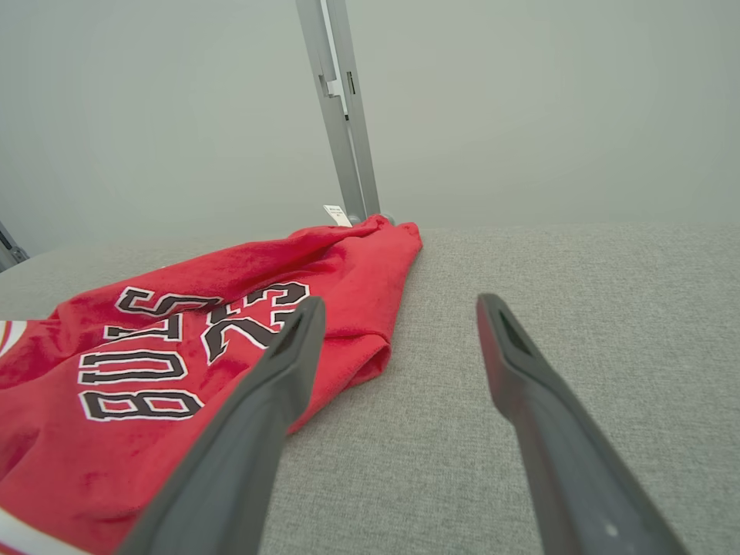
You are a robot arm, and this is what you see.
[request] How far off is the garment located at (147, 361) from whoever took this picture, in cm? Just the number.
[reply] 26
[request] What's farther from the viewpoint: the spot at pixel (3, 478) or the spot at pixel (718, 63)?
[reply] spot at pixel (718, 63)
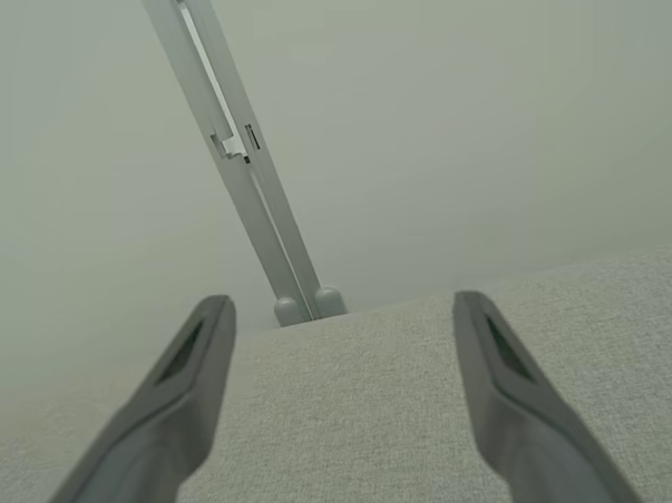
[request] How far off is the spot at pixel (655, 239) from whoever took this picture, in cm? Just the number.
[reply] 73
[request] What's farther from the viewpoint: the spot at pixel (229, 483) or the spot at pixel (7, 354)?
[reply] spot at pixel (7, 354)
